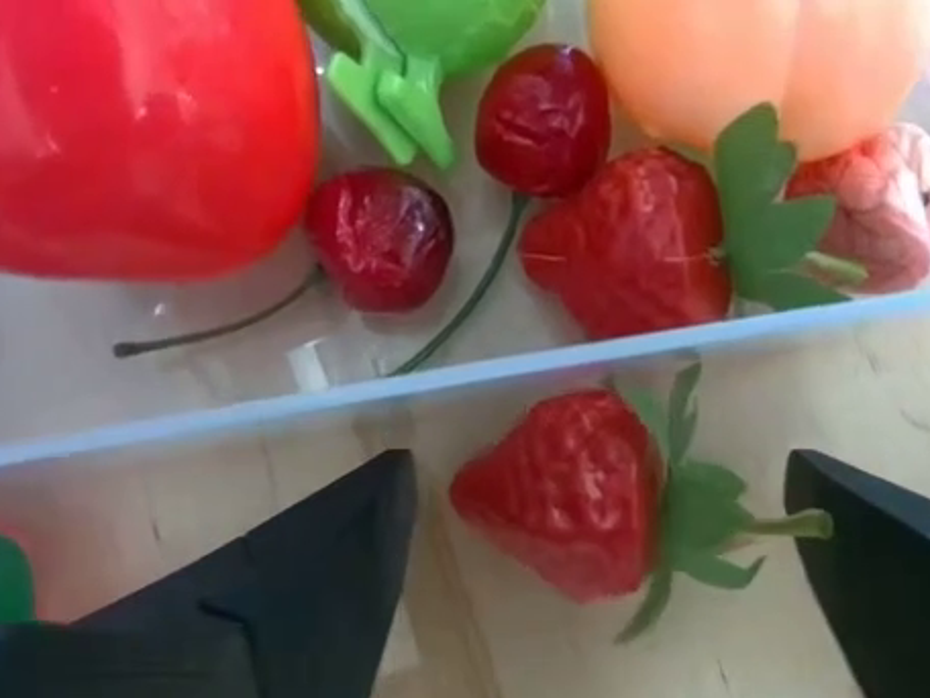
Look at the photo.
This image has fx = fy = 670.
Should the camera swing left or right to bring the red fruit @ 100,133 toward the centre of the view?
left

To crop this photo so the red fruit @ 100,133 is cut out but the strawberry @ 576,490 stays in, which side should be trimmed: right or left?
left

